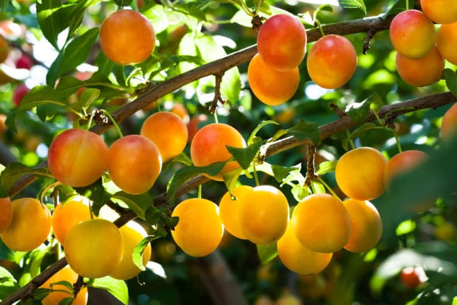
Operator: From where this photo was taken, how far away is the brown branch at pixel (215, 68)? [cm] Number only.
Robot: 54
